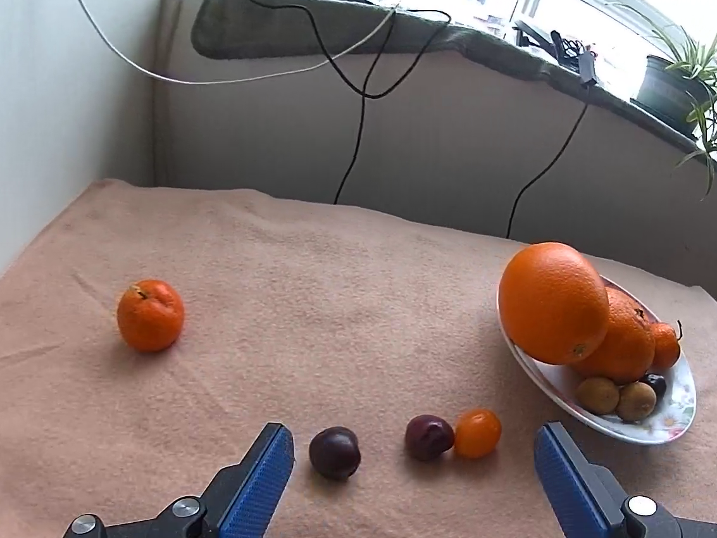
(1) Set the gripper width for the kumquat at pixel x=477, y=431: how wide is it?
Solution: The kumquat at pixel x=477, y=431: about 0.025 m.
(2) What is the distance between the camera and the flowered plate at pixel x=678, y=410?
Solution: Depth: 0.233 m.
